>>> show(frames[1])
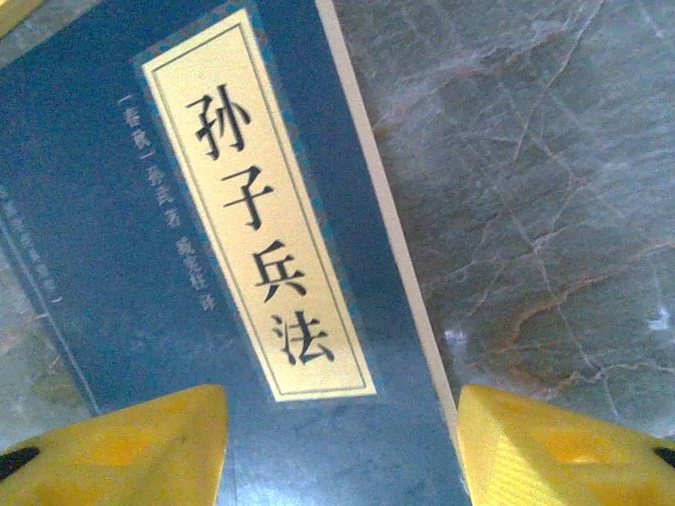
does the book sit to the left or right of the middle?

left

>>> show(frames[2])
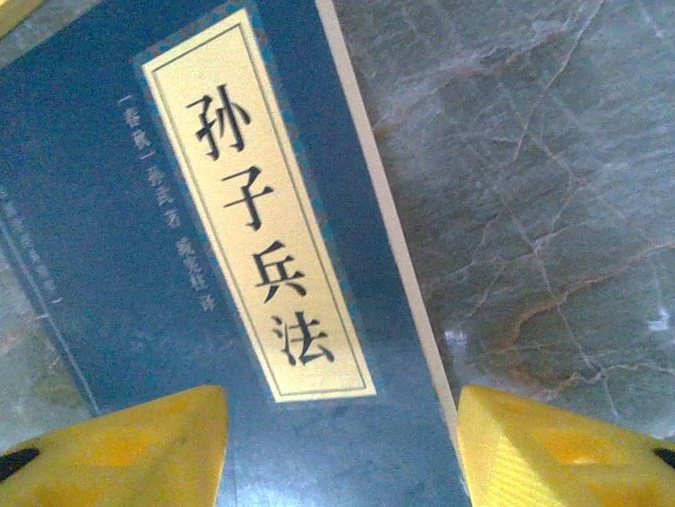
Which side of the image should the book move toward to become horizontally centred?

right

